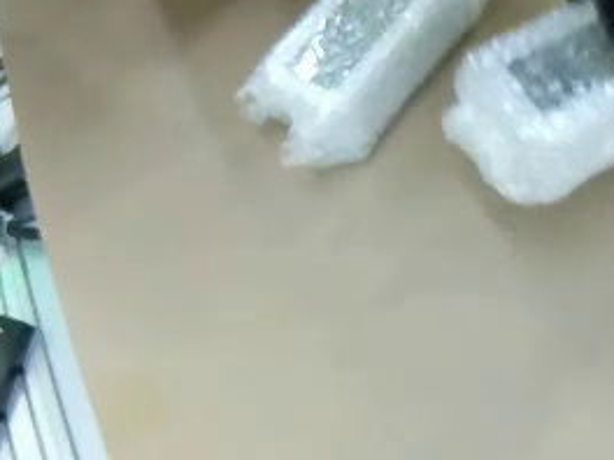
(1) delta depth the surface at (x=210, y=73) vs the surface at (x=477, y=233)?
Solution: Approximately 4.5 in.
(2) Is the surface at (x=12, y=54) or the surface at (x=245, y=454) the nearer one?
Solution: The surface at (x=245, y=454).
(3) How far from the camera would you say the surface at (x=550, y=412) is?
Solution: Approximately 16.7 in.
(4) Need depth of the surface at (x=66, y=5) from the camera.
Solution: Approximately 26.8 in.
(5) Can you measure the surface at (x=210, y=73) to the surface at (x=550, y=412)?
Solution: Approximately 13.1 in.
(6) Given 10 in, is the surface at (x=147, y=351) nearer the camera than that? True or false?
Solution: False.
